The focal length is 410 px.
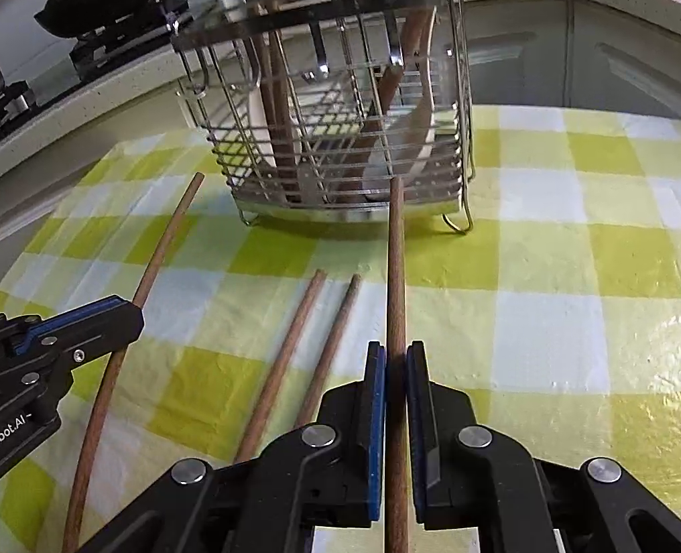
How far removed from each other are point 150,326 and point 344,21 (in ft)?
0.708

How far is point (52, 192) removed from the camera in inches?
21.87

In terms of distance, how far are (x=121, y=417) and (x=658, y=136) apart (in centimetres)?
45.3

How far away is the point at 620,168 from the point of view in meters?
0.247

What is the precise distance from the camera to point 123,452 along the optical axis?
0.637ft

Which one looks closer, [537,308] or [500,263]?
[537,308]

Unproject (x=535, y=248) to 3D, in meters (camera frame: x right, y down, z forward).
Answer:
(0.112, -0.016, 0.220)

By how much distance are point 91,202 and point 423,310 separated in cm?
40.2

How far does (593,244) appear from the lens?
8.29 inches

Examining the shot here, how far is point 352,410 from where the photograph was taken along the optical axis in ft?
0.299

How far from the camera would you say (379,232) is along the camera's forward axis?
0.259 metres

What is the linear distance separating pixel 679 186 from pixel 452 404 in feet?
0.887

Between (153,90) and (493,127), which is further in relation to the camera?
(153,90)

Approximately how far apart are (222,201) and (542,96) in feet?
1.824

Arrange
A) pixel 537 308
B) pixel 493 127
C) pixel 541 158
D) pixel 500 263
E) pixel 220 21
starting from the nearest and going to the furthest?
pixel 220 21
pixel 537 308
pixel 500 263
pixel 541 158
pixel 493 127

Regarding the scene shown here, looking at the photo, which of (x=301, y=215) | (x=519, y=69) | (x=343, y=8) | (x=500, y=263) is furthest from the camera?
(x=519, y=69)

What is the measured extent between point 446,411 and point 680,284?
187mm

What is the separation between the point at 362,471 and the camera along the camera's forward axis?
0.242ft

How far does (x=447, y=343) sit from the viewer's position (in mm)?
196

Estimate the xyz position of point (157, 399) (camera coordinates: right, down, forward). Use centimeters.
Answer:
(-10.6, 7.1, 21.4)

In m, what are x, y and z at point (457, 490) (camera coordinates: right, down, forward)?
(0.021, 0.042, 0.070)

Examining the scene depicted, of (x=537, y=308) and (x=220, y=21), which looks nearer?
(x=220, y=21)

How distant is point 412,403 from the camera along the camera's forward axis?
9.3 centimetres
